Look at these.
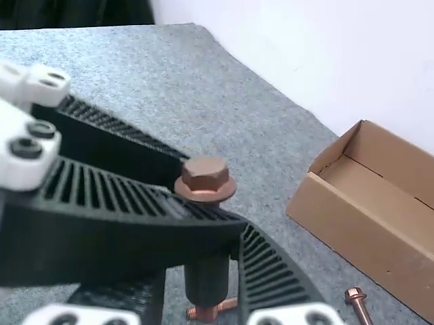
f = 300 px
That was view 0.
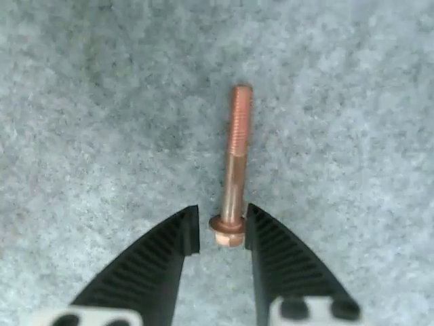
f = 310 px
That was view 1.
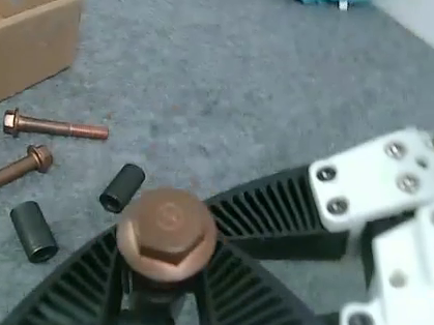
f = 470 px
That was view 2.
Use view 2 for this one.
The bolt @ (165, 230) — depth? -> Roughly 101 mm
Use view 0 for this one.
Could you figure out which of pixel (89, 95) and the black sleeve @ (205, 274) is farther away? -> Pixel (89, 95)
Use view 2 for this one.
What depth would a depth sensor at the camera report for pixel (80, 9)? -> Roughly 358 mm
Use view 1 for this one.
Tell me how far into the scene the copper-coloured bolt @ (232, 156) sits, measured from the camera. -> Roughly 141 mm
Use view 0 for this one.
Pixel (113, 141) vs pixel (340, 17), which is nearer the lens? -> Pixel (113, 141)
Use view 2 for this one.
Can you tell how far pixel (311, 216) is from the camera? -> Roughly 135 mm
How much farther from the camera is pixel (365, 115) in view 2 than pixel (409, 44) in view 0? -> 97 mm
